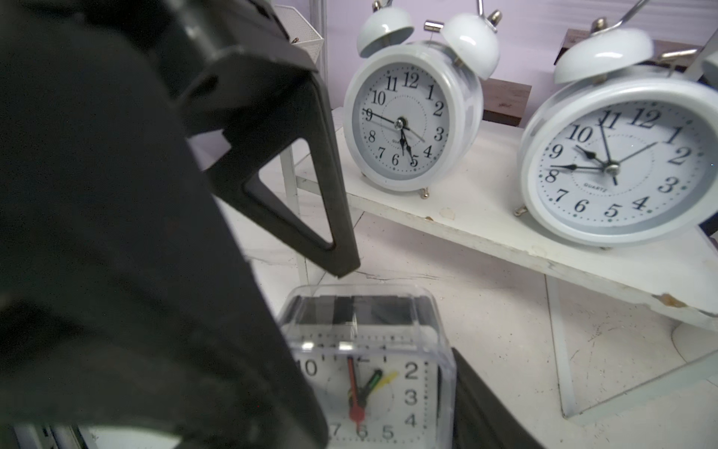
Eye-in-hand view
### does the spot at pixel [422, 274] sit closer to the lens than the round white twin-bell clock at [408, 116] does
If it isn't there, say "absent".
No

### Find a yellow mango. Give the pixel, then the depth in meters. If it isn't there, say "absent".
absent

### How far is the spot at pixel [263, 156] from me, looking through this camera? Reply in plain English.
Depth: 0.106 m.

